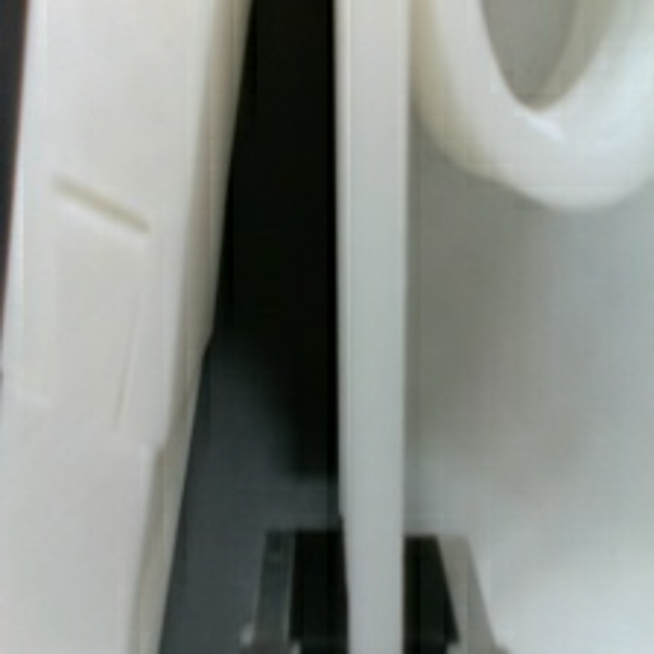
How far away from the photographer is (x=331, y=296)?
0.301 ft

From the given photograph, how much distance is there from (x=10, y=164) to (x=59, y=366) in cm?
3.8

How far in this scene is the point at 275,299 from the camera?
0.299 ft

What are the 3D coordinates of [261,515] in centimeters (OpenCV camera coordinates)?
(-1.5, 2.3, 9.8)

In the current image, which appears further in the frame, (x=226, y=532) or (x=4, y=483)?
(x=226, y=532)

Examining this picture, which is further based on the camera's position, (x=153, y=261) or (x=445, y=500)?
(x=445, y=500)

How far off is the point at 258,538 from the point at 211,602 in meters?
0.013

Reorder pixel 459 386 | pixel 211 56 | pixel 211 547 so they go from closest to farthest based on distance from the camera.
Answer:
pixel 211 56 → pixel 459 386 → pixel 211 547

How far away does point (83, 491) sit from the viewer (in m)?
0.063

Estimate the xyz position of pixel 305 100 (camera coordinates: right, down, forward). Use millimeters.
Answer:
(-5, -23, 86)

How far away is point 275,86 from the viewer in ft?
0.280

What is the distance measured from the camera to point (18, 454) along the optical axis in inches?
2.43

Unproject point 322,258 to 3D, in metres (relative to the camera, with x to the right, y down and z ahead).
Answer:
(-0.002, -0.007, 0.090)

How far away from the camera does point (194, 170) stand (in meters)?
0.058

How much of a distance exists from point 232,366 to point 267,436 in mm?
11

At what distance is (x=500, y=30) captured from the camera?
0.231ft

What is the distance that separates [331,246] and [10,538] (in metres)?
0.058

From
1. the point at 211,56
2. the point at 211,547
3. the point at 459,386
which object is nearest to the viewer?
the point at 211,56

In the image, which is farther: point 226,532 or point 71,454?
point 226,532

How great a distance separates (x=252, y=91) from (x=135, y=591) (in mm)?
51

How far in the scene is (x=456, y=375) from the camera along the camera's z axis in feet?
0.256

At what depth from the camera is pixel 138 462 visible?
63mm
